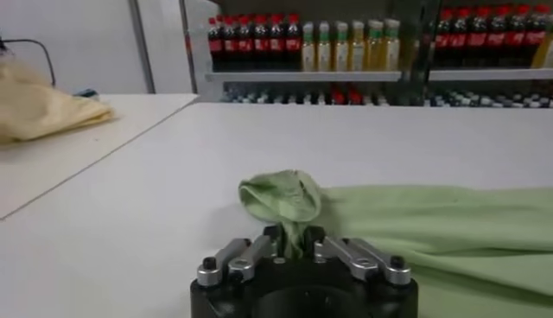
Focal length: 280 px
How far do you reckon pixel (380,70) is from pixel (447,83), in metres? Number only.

0.43

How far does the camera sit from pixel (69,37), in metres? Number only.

1.90

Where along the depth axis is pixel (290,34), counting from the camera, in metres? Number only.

1.22

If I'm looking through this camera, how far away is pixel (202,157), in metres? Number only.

0.35

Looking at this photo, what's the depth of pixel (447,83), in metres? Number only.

1.41

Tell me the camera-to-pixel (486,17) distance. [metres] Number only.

1.12

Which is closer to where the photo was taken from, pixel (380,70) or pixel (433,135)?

pixel (433,135)

